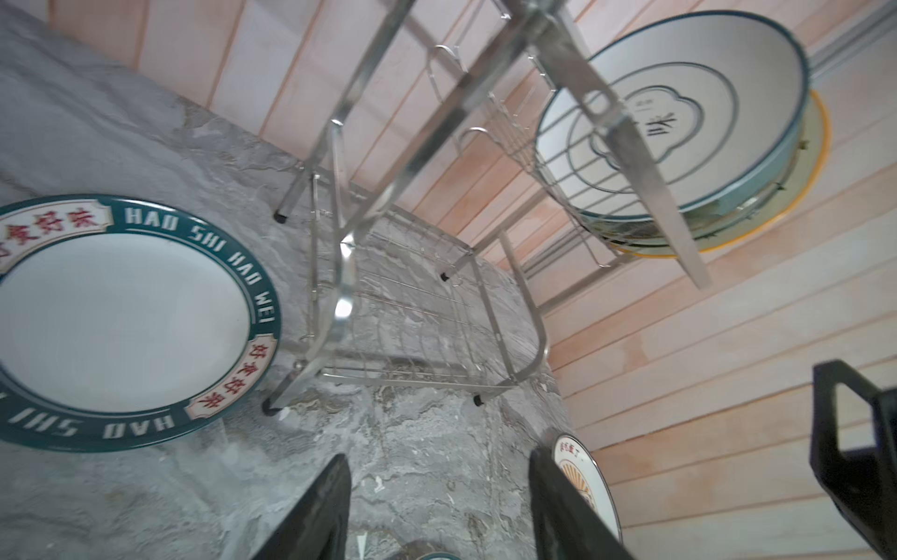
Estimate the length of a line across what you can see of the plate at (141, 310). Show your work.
Real span: about 19.6 cm
Edges: (140, 200), (140, 446)
Span in the image = 446 - 200 = 246 px
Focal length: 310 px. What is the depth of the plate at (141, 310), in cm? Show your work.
Depth = focal length * real span / span in the image = 310 * 19.6 / 246 = 24.7 cm
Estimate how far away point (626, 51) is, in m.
0.313
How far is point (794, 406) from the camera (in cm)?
51.6
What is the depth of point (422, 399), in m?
0.415
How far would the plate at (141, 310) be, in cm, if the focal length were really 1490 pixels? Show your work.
Depth = focal length * real span / span in the image = 1490 * 19.6 / 246 = 118.7 cm
